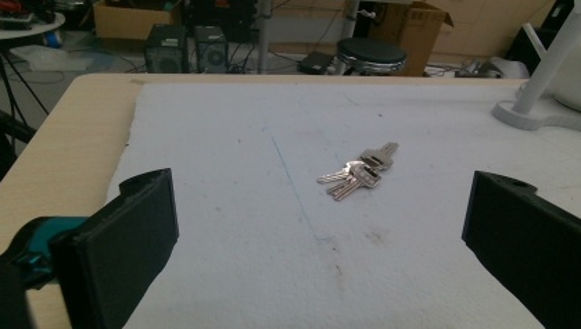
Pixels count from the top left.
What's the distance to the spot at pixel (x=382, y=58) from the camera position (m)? 1.256m
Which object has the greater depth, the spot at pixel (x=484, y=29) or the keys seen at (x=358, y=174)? the spot at pixel (x=484, y=29)
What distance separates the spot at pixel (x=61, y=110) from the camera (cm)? 31.7cm
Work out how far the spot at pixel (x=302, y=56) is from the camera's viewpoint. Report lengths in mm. 2563mm
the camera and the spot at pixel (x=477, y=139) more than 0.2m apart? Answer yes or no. yes
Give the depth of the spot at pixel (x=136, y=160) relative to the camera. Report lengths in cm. 23.5cm
